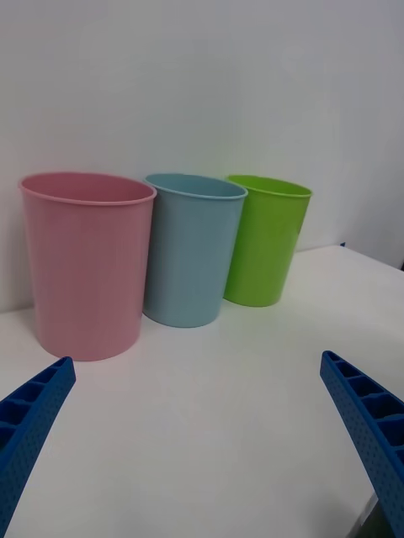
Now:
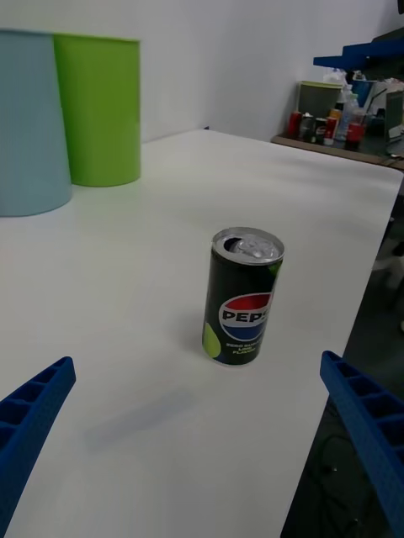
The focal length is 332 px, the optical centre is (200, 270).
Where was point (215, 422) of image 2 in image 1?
out of view
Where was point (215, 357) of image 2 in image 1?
out of view
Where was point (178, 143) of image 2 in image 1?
[315, 261]
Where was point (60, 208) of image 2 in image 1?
[208, 325]
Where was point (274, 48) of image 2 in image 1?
out of view
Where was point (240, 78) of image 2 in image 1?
[387, 201]
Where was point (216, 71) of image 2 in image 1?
[365, 196]
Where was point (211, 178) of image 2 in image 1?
[349, 315]
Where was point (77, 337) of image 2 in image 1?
[221, 496]
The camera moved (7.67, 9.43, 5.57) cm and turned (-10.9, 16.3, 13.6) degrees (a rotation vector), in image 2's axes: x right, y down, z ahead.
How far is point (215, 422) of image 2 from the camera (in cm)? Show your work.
Same point in image 1: out of view, so can't triangulate
Estimated depth ≈ 23.1 cm
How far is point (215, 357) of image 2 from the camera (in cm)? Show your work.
Same point in image 1: out of view, so can't triangulate
Estimated depth ≈ 27.5 cm
